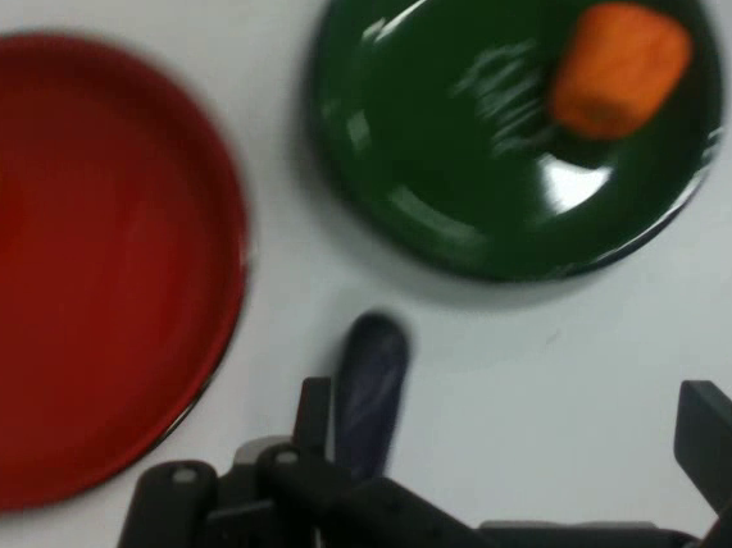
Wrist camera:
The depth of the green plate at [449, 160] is 43 cm.
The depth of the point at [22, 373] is 41 cm.
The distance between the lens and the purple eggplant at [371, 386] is 37 cm.
